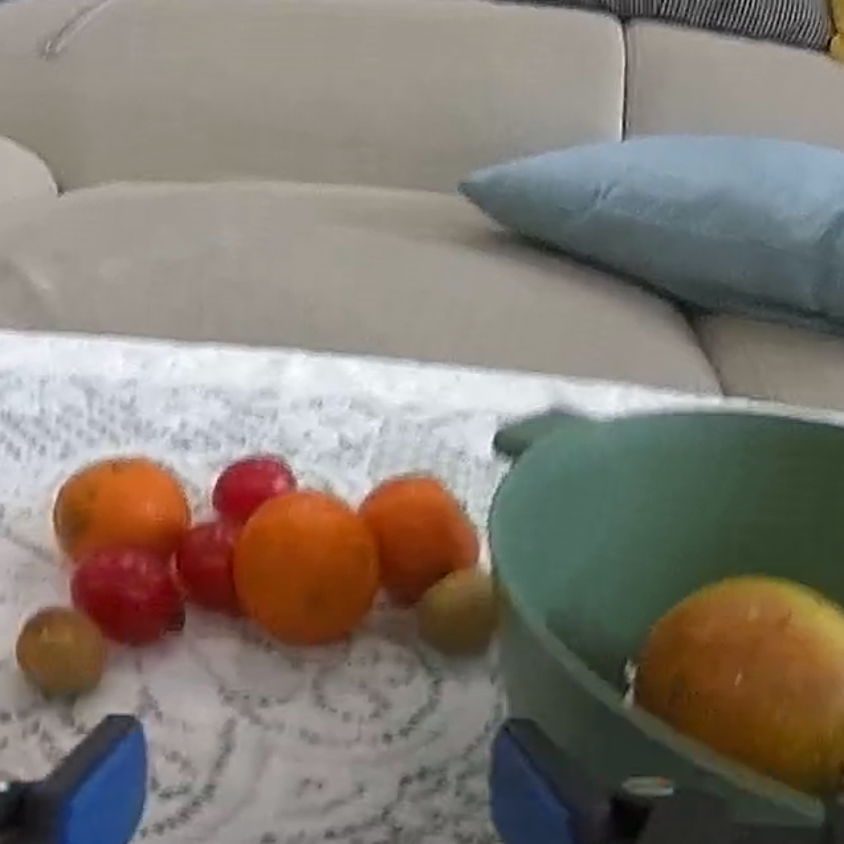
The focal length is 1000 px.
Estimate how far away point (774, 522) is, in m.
0.287
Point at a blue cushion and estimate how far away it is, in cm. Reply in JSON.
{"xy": [728, 223], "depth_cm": 70.7}
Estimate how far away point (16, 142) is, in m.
1.300
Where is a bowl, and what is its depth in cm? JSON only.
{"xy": [616, 516], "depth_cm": 27.5}
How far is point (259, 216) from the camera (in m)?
0.898
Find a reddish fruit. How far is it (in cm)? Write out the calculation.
Pixel: (123, 588)
Edge pixels: (72, 595), (180, 595)
Apparent size = 180 − 72 = 108 px
Physical size ≈ 3.4 cm
Distance from the camera = focal length × physical size / apparent size = 1000 × 3.4 / 108 = 31.5 cm
